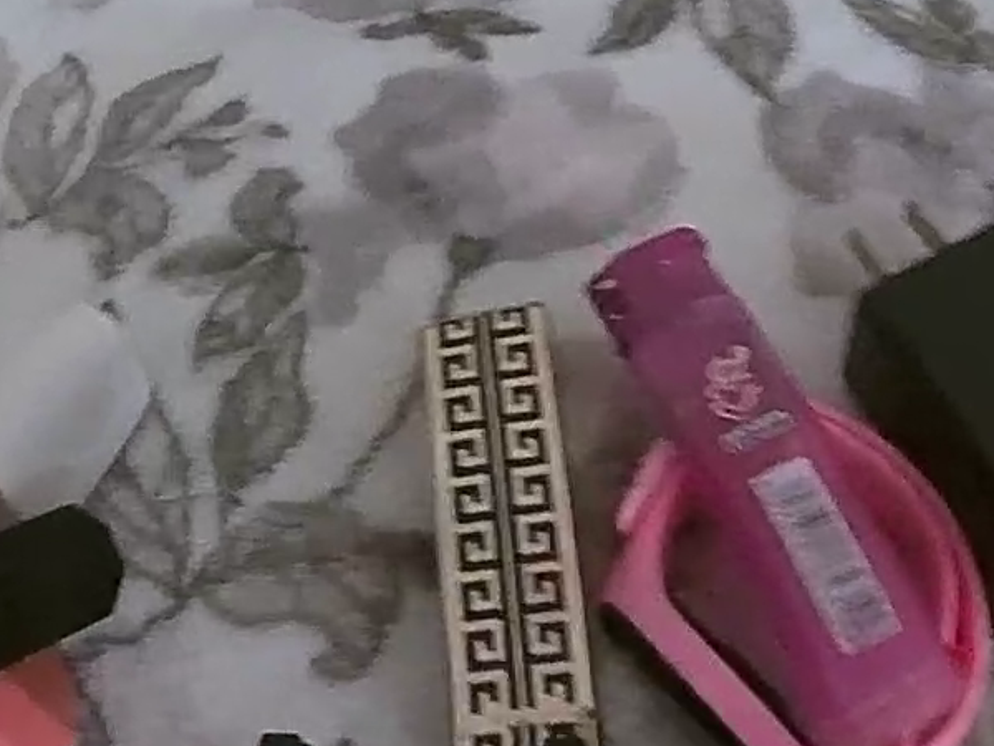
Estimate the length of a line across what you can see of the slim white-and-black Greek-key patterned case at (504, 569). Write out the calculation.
True span: about 2.0 cm
Edge pixels: (439, 574), (578, 564)
Span in the image = sqrt((578 - 439)^2 + (574 - 564)^2) = 139 px
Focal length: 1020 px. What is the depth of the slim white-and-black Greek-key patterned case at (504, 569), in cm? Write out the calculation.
Depth = focal length * true span / span in the image = 1020 * 2.0 / 139 = 14.7 cm
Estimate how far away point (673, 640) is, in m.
0.132
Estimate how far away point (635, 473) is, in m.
0.161
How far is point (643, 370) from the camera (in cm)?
14.3
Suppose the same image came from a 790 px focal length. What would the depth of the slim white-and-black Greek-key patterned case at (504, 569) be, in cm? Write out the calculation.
Depth = focal length * true span / span in the image = 790 * 2.0 / 139 = 11.4 cm
